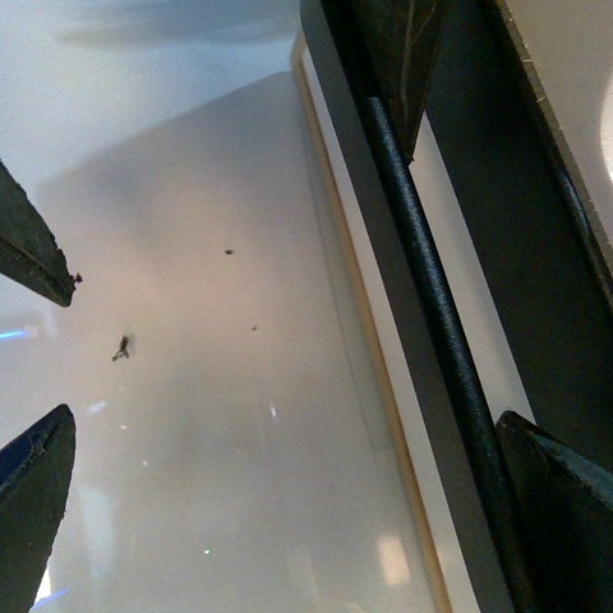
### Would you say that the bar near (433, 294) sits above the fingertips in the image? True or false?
True

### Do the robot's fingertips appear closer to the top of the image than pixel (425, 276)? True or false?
False

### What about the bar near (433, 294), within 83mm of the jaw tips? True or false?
True

